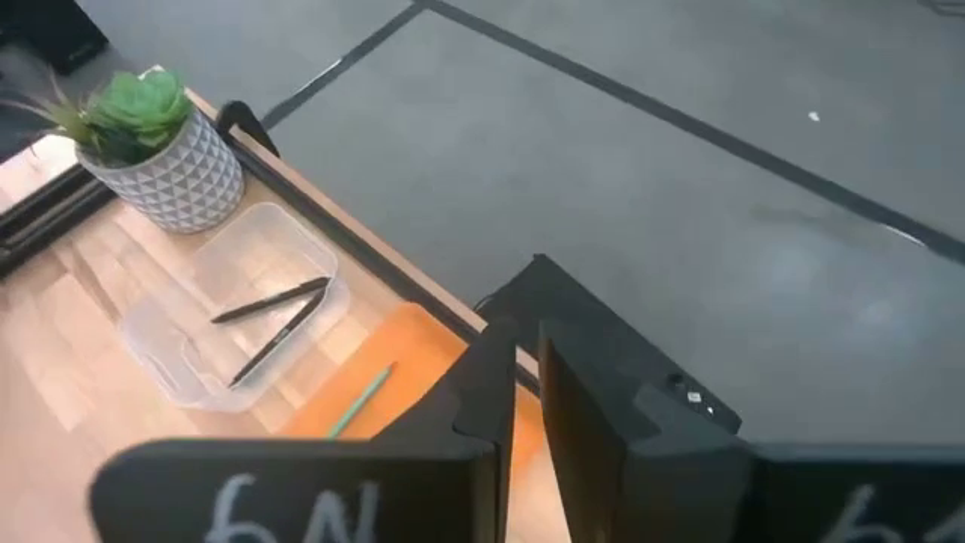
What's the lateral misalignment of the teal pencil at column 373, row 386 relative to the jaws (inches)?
It comes to 4.8 in left.
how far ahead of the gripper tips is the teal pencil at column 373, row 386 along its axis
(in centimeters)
32.7 cm along the approach axis.
